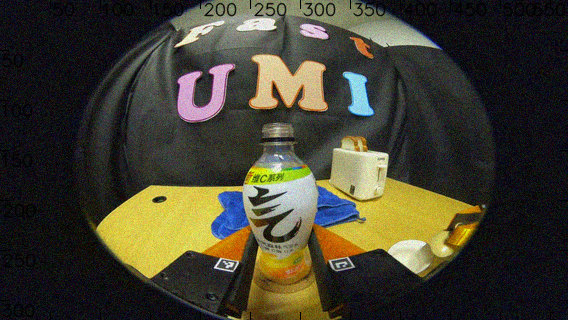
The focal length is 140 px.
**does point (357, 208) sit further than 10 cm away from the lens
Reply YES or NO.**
YES

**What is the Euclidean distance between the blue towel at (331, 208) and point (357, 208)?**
Estimated: 10.9 cm.

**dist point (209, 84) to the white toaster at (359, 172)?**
Somewhere around 69.0 cm.

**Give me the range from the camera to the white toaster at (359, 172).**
It's roughly 37.7 cm from the lens.

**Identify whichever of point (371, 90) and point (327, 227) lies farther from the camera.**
Point (371, 90) sits farther back.

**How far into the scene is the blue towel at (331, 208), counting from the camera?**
The blue towel at (331, 208) sits about 29.1 cm away.

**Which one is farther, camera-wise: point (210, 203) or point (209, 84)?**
Point (209, 84) is farther.

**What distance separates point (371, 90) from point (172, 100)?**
About 103.8 cm.

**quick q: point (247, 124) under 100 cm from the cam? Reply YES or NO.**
YES

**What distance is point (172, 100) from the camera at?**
Depth: 42.8 cm.

